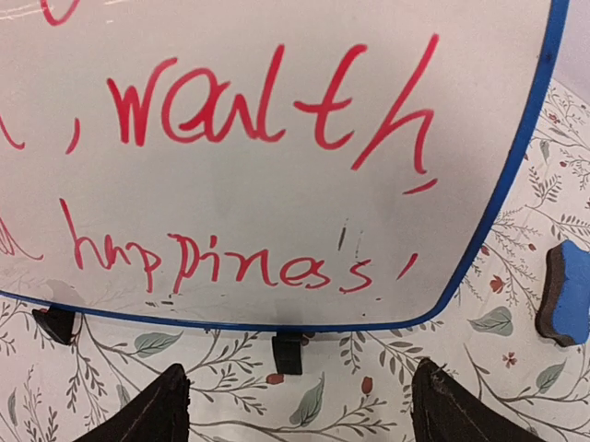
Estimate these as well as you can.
### Is pixel (493, 386) or pixel (382, 111) the nearer one?
Pixel (382, 111).

### Between pixel (486, 203) and pixel (489, 98), which is nearer the lens?
Pixel (489, 98).

### How far do you reckon pixel (170, 75) is from pixel (489, 98) (mm)?
79 mm.

### I need to know if pixel (107, 294) is closer than 60 mm to the camera.
No.

